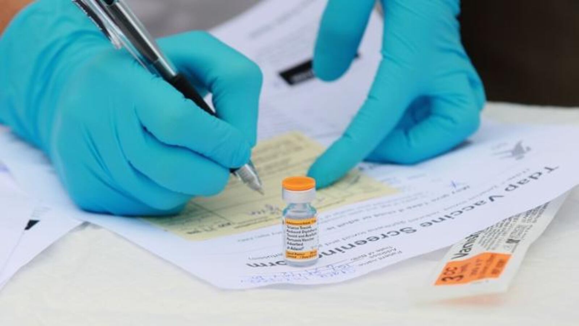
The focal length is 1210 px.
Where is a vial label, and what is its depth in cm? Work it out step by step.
Location: (301, 239)
Edge pixels: (300, 261), (301, 219)
Size in pixels = sqrt((301 - 300)**2 + (261 - 219)**2) = 42 px
Actual size ~ 1.8 cm
Depth = focal length * actual size / size in pixels = 1210 * 1.8 / 42 = 51.9 cm
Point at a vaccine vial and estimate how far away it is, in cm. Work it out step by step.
Location: (299, 221)
Edge pixels: (298, 176), (301, 266)
Size in pixels = sqrt((301 - 298)**2 + (266 - 176)**2) = 90 px
Actual size ~ 3.8 cm
Depth = focal length * actual size / size in pixels = 1210 * 3.8 / 90 = 51.1 cm
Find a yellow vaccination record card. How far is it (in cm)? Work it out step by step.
Location: (270, 205)
Edge pixels: (143, 219), (395, 189)
Size in pixels = sqrt((395 - 143)**2 + (219 - 189)**2) = 254 px
Actual size ~ 12.5 cm
Depth = focal length * actual size / size in pixels = 1210 * 12.5 / 254 = 59.5 cm
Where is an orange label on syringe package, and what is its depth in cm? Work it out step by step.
Location: (473, 269)
Edge pixels: (436, 279), (510, 257)
Size in pixels = sqrt((510 - 436)**2 + (279 - 257)**2) = 77 px
Actual size ~ 3.1 cm
Depth = focal length * actual size / size in pixels = 1210 * 3.1 / 77 = 48.7 cm
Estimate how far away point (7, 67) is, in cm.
66.0
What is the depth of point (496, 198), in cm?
56.3
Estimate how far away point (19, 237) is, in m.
0.54
